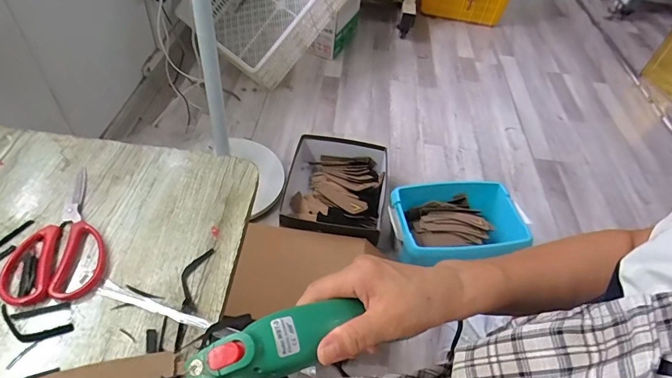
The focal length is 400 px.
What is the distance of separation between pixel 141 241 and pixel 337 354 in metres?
0.310

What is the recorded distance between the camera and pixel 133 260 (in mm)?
459

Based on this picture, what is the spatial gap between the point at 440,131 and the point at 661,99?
1.293 metres

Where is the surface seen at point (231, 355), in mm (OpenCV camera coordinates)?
(-69, 109, 265)

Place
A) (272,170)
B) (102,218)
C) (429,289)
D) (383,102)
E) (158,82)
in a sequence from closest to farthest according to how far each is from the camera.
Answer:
(429,289) → (102,218) → (272,170) → (158,82) → (383,102)

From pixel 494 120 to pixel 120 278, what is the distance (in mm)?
1468

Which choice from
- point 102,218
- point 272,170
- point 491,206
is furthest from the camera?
point 272,170

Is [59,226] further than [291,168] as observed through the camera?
No

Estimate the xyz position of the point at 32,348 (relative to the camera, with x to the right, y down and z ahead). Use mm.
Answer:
(-292, 153, 389)

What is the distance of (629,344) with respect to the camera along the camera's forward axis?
0.214 meters

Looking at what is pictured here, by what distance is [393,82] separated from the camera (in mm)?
1824

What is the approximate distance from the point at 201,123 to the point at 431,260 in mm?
981

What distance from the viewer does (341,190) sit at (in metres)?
1.216

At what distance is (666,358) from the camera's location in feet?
0.641

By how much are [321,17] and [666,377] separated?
167.6 centimetres

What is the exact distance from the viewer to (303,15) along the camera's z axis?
156.7 centimetres

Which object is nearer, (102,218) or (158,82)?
(102,218)

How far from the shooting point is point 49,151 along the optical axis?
0.564 meters

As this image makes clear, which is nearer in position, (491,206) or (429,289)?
(429,289)

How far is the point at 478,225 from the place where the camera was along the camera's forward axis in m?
1.075

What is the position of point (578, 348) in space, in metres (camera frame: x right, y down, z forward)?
(0.140, 0.092, 0.233)

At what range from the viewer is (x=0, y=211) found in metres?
0.491

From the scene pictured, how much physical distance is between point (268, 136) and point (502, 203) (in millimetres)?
815
